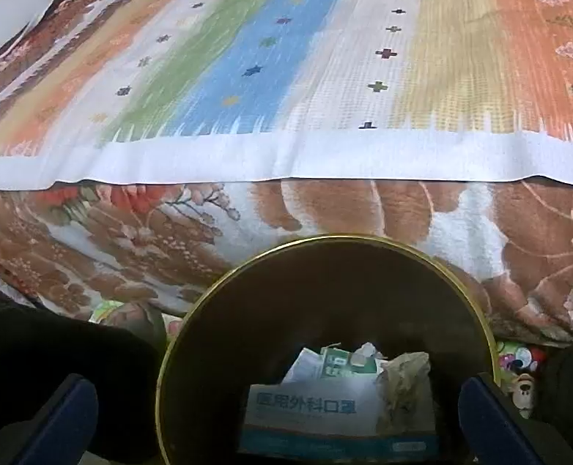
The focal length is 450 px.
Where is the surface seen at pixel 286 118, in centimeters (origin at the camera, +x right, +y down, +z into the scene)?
(0.0, -9.9, 38.1)

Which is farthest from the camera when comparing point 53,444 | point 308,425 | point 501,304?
point 308,425

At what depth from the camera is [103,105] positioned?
522 millimetres

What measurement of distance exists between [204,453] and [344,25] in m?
0.455

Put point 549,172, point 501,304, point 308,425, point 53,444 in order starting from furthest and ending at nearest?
point 308,425 → point 501,304 → point 549,172 → point 53,444

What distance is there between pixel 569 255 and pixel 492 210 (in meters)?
0.068

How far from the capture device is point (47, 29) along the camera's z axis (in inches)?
36.64

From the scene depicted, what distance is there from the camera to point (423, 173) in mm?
314

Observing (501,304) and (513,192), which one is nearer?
(513,192)

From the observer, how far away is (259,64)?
1.522ft

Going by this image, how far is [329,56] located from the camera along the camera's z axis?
0.428 meters

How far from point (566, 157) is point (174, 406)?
0.346 metres

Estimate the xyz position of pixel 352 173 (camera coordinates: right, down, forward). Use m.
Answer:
(0.050, -0.044, 0.334)

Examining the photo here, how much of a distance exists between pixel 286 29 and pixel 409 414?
444mm

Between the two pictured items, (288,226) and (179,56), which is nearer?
(288,226)

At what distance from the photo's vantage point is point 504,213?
295mm

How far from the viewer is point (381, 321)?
43.3cm

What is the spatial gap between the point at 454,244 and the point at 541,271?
2.80 inches

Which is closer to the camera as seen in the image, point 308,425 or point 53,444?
point 53,444

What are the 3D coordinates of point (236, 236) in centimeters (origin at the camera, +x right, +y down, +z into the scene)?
(-4.6, 0.4, 40.8)

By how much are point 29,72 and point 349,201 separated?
2.517ft

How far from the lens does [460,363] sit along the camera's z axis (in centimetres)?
34.1

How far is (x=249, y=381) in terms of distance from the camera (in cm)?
42.4
